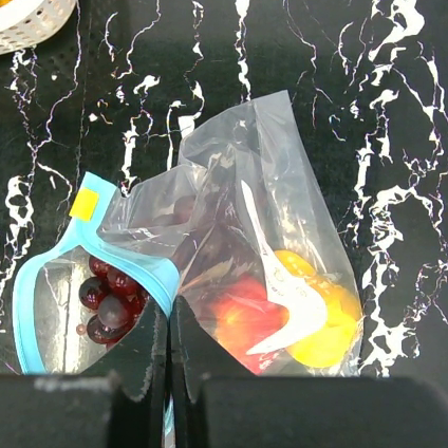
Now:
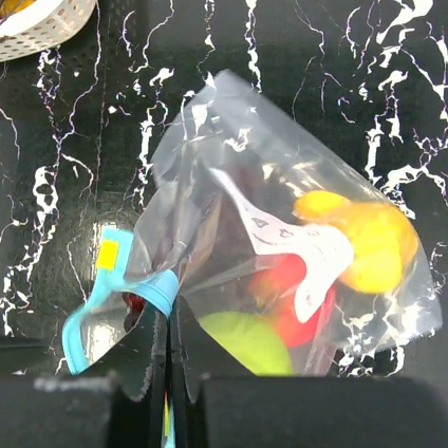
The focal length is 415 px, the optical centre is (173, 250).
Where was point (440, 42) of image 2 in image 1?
[430, 63]
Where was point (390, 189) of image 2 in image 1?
[379, 210]
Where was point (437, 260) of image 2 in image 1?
[423, 281]
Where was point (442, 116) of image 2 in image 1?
[431, 138]
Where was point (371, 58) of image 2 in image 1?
[363, 76]
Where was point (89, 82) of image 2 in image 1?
[67, 87]
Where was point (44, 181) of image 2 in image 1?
[18, 191]
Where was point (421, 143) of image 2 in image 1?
[410, 164]
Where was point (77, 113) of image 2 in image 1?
[55, 120]
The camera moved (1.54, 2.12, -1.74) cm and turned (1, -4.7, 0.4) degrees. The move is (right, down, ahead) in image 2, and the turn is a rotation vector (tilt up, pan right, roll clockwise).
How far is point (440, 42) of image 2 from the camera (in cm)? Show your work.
In image 1: (430, 63)
Lens distortion: small
Corrected for the turn = (430, 63) rotated by (-1, 4.7, -0.4) degrees = (476, 59)
Parallax in x = 476 − 440 = 36 px
Pixels from centre = 476 − 173 = 303 px
Depth = (focal length × move right − pixels from centre × move ahead) ÷ parallax = (415 × 1.54 − 303 × (-1.74)) ÷ 36 = (639.1 − (-527.22)) ÷ 36 = 1166.32 ÷ 36 = 32.4 cm
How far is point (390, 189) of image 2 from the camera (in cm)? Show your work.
In image 1: (379, 210)
Lens distortion: small
Corrected for the turn = (379, 210) rotated by (-1, 4.7, -0.4) degrees = (423, 214)
Parallax in x = 423 − 390 = 33 px
Pixels from centre = 423 − 173 = 250 px
Depth = (focal length × move right − pixels from centre × move ahead) ÷ parallax = (415 × 1.54 − 250 × (-1.74)) ÷ 33 = (639.1 − (-435)) ÷ 33 = 1074.1 ÷ 33 = 32.5 cm
